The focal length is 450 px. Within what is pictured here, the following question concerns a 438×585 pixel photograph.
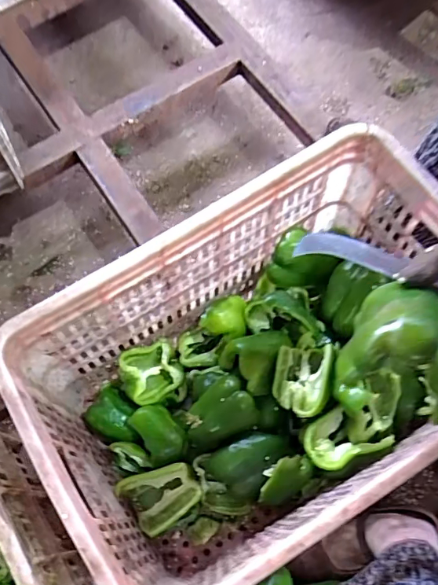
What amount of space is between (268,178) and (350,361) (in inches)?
11.26

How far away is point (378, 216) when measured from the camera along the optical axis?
65.6cm

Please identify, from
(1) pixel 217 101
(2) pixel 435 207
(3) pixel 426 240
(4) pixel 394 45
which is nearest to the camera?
(2) pixel 435 207

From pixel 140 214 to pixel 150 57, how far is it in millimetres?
491

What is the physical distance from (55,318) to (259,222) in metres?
0.28

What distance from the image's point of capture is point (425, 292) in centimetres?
33.9

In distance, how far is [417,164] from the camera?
0.57m

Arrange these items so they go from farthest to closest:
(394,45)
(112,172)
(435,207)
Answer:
(394,45)
(112,172)
(435,207)

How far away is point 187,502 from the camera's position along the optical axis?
22.41 inches

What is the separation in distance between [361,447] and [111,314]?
351mm

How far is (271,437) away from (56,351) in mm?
306

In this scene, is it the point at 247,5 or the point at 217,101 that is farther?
the point at 247,5

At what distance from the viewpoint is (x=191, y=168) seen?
93.6 centimetres

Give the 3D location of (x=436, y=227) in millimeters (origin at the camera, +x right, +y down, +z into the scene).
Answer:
(247, -61, 564)

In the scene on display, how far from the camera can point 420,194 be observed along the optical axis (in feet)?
1.89

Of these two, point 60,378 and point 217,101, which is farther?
point 217,101

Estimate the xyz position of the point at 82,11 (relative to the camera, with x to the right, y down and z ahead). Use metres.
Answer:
(-0.274, -0.517, 1.005)

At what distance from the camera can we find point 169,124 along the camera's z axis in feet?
3.13

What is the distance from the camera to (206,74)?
869 mm

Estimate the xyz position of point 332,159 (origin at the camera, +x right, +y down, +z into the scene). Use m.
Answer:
(0.134, -0.147, 0.608)

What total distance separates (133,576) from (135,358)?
0.31 metres

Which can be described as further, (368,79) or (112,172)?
(368,79)

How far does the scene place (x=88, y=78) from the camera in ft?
3.33
